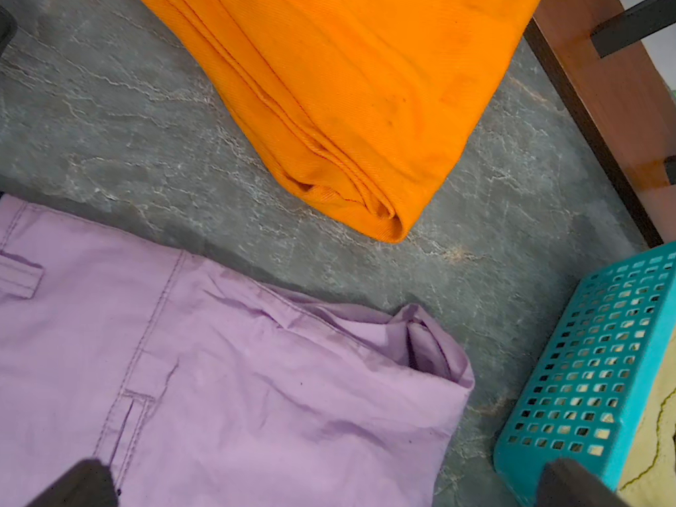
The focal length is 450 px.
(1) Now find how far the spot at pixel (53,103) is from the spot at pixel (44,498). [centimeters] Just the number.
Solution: 19.6
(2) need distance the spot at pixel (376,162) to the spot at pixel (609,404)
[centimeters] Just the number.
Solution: 19.2
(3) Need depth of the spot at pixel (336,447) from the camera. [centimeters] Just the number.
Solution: 25.4
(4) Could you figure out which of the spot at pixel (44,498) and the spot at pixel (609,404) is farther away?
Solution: spot at pixel (609,404)
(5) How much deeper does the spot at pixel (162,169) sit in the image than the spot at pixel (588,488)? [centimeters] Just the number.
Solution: 15.5
